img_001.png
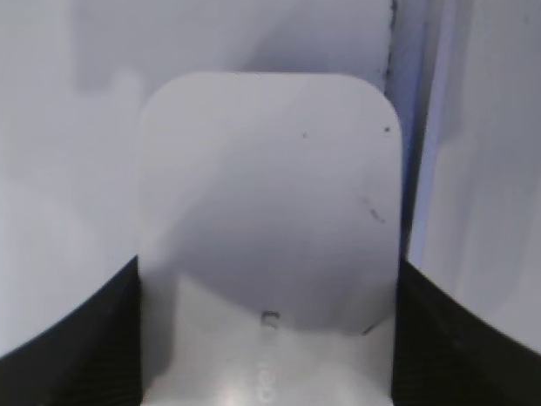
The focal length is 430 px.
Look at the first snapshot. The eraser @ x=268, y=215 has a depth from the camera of 9.6 cm.
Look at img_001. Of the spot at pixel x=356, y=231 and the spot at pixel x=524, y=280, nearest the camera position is the spot at pixel x=356, y=231.
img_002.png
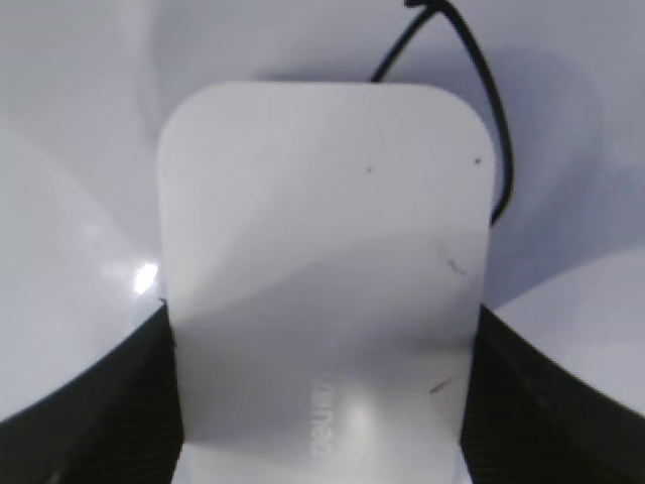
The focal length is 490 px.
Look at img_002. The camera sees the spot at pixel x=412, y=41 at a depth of 11.5 cm.
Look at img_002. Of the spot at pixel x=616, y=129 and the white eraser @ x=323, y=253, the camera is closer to the white eraser @ x=323, y=253.
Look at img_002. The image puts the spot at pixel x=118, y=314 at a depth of 14.8 cm.
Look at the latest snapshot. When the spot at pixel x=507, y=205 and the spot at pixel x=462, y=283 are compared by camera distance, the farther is the spot at pixel x=507, y=205.
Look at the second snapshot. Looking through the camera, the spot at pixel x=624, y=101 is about 11.5 cm away.
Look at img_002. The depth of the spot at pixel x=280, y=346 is 10.1 cm.
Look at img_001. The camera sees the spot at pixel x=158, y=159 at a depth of 9.5 cm.
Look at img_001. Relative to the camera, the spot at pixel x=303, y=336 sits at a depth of 9.9 cm.
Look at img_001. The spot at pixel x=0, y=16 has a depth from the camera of 12.6 cm.
